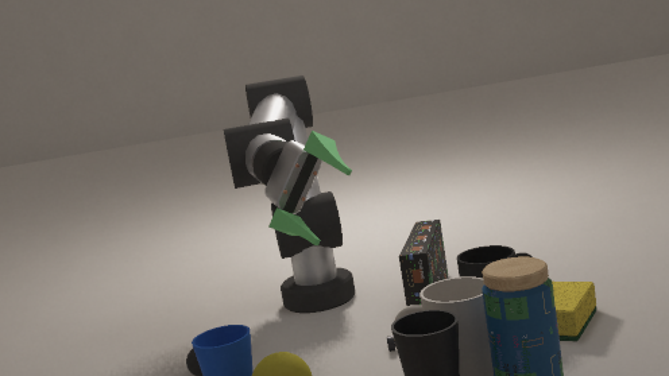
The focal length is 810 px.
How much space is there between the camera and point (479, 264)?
3.202ft

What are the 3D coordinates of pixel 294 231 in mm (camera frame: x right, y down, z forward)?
(-44, 48, 912)

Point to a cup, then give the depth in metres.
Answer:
(225, 365), 0.895 metres

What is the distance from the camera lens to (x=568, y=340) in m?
0.930

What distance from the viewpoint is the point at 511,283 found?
779mm

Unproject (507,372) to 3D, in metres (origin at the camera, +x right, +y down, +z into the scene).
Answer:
(0.173, 0.184, 0.802)

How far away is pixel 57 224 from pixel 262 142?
4.361ft

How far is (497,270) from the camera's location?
806 mm

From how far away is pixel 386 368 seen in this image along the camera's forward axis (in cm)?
94.9

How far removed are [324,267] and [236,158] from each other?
219 mm

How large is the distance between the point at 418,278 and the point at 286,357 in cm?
26.8

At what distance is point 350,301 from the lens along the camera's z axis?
1202 mm

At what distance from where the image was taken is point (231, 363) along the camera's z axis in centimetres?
89.6

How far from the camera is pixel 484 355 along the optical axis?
86.3 centimetres
